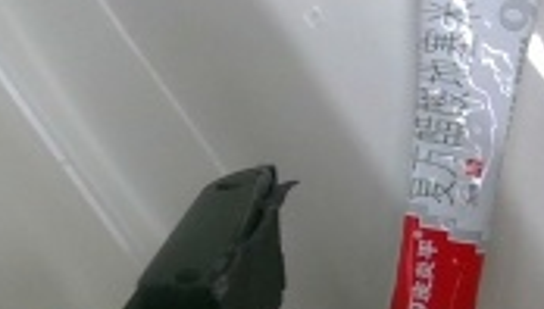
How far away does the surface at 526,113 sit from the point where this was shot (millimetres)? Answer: approximately 161 millimetres
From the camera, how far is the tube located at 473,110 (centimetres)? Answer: approximately 16.3 centimetres
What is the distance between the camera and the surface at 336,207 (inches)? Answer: approximately 6.8 inches
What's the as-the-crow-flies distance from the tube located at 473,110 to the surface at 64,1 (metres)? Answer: approximately 0.106 metres
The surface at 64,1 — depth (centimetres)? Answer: approximately 18.2 centimetres
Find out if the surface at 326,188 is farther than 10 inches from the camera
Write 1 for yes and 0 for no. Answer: 0
